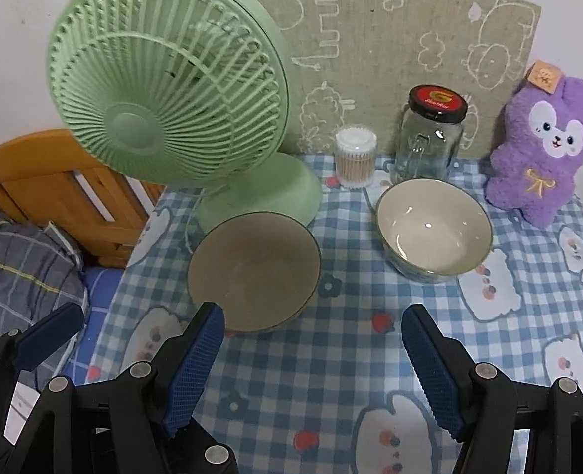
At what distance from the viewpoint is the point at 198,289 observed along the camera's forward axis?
0.901 ft

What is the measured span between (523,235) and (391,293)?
0.707ft

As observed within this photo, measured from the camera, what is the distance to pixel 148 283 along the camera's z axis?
354mm

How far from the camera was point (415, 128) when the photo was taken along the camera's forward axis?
31.0 cm

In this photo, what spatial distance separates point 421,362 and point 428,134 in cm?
28.5

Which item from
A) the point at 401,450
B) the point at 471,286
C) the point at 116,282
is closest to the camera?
the point at 401,450

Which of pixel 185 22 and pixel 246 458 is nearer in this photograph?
pixel 185 22

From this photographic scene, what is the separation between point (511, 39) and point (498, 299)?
330 mm

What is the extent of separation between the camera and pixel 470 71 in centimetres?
30.8

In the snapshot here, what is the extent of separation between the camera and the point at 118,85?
0.510ft

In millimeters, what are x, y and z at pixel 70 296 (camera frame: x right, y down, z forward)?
(-582, 158, 640)

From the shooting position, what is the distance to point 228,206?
0.39 meters

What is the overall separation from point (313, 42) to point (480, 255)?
0.31m

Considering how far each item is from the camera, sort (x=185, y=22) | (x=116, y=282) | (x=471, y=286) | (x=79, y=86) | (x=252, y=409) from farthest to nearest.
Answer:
(x=116, y=282)
(x=471, y=286)
(x=252, y=409)
(x=79, y=86)
(x=185, y=22)

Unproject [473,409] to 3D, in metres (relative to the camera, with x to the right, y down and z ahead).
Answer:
(0.047, 0.046, 0.061)

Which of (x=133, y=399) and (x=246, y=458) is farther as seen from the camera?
(x=246, y=458)

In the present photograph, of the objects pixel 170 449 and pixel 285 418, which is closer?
pixel 170 449

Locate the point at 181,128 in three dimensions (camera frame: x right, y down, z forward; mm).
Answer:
(-75, -72, 187)

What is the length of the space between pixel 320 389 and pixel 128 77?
29.5 cm

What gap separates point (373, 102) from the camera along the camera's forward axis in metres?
0.38

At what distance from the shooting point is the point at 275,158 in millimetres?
435

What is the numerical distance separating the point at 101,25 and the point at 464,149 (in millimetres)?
478

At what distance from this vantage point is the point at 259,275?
0.31 metres
